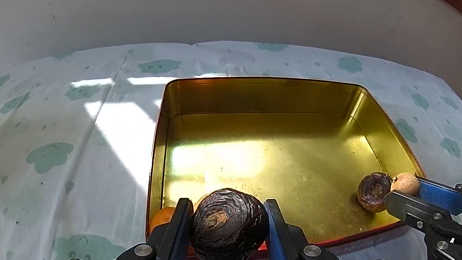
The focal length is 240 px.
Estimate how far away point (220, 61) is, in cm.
36.3
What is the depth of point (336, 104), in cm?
27.7
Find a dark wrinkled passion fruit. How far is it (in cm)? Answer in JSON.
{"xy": [230, 226], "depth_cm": 9.6}
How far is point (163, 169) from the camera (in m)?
0.21
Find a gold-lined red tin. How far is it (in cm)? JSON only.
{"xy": [264, 97], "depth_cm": 26.5}
